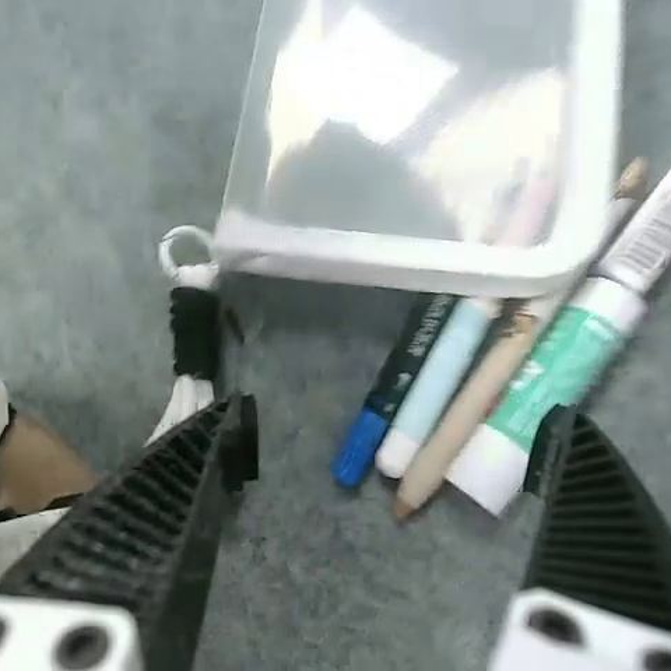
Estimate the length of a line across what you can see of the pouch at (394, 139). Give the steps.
Actual size ≈ 13.0 cm
Opposite edges: (237, 132), (616, 151)
Size in pixels = √((616 − 237)² + (151 − 132)²) = 379 px
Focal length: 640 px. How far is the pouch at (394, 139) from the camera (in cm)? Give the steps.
Distance from the camera = focal length × actual size ÷ size in pixels = 640 × 13.0 ÷ 379 = 22.0 cm
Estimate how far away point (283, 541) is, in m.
0.21
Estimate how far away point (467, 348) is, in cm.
20.6
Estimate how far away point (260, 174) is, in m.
0.23
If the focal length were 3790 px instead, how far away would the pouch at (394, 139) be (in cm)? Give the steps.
Distance from the camera = focal length × actual size ÷ size in pixels = 3790 × 13.0 ÷ 379 = 130.0 cm
